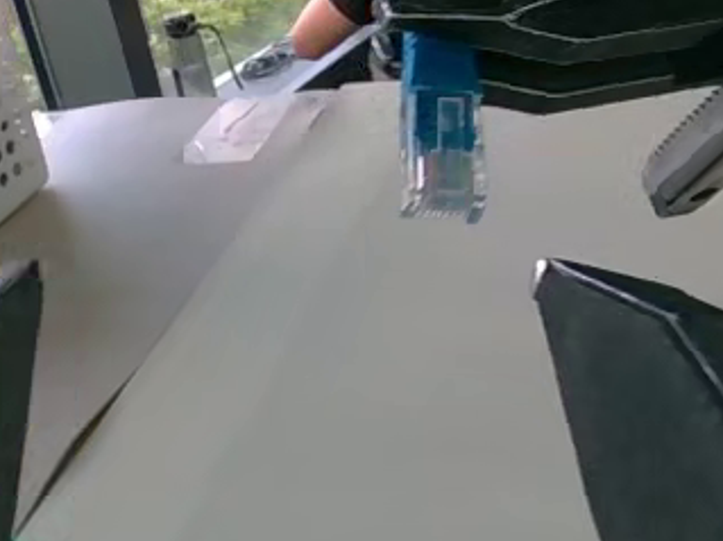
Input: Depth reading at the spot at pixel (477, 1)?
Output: 132 mm
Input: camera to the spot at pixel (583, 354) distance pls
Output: 99 mm
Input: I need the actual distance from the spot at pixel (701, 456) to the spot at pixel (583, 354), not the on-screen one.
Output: 24 mm
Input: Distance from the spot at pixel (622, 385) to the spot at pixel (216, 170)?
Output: 481 mm
